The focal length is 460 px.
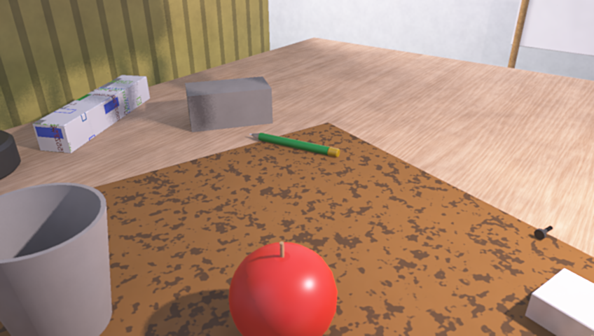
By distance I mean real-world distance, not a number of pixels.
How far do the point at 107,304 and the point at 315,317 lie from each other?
0.14m

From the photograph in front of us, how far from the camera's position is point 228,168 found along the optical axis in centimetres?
51.0

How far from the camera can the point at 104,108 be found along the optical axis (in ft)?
1.98

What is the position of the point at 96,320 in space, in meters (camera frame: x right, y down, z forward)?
(-0.129, 0.099, 0.294)

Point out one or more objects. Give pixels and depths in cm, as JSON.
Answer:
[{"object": "pen", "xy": [297, 144], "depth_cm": 54.6}, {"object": "box", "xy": [90, 114], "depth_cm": 57.6}, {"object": "bolt", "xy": [542, 232], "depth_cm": 38.6}, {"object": "block", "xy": [229, 103], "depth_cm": 59.7}]

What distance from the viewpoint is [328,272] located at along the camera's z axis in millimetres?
281

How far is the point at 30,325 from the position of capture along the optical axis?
267 millimetres

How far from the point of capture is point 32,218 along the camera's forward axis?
1.010 feet

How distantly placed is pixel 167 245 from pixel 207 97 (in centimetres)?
25.2

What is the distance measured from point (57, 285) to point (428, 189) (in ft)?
1.13

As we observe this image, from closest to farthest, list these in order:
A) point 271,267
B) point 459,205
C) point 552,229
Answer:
point 271,267 < point 552,229 < point 459,205

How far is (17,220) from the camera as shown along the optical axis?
0.30 m

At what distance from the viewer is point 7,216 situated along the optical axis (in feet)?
0.97

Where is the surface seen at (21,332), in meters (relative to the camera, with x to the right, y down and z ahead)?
(-0.164, 0.098, 0.272)

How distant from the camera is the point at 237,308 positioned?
0.881 feet

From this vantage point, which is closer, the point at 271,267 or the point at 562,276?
the point at 271,267

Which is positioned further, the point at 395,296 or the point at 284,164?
the point at 284,164
